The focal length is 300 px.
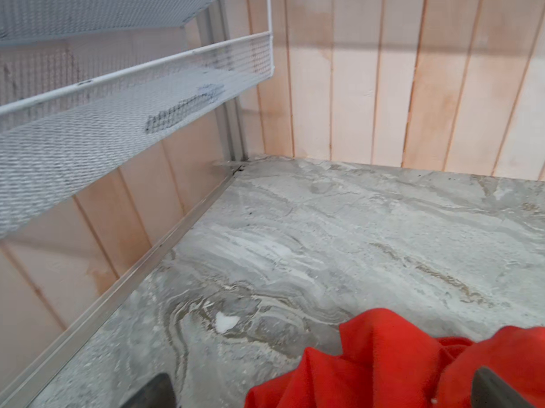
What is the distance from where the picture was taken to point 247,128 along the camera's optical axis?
21.46 inches

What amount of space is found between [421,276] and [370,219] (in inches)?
3.72

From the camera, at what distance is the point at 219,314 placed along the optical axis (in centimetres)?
26.5

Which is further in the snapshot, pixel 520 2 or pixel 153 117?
pixel 520 2

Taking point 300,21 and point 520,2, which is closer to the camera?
point 520,2

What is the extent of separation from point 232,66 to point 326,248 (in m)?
0.19

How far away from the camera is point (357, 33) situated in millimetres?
409

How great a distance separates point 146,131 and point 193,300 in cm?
14.0

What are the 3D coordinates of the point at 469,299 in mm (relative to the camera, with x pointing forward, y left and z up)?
(236, -173, -79)

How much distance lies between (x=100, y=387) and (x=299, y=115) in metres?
0.40

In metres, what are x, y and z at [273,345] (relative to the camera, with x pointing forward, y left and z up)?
(0.233, -0.002, -0.104)

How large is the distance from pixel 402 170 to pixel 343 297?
9.77 inches

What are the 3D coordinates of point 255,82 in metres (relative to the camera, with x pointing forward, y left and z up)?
(0.348, 0.016, 0.127)

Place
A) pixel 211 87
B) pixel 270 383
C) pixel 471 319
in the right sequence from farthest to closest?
pixel 211 87 > pixel 471 319 > pixel 270 383

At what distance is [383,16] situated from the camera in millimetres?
387

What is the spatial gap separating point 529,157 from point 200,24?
1.636 ft

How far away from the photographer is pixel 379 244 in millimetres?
307

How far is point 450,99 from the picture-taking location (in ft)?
1.29

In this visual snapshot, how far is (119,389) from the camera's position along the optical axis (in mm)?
227

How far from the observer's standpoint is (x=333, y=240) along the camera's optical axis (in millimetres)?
322

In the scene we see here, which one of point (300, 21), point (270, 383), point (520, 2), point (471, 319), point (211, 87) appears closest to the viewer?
point (270, 383)

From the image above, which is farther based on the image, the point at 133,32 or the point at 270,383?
the point at 133,32

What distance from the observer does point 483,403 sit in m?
0.07
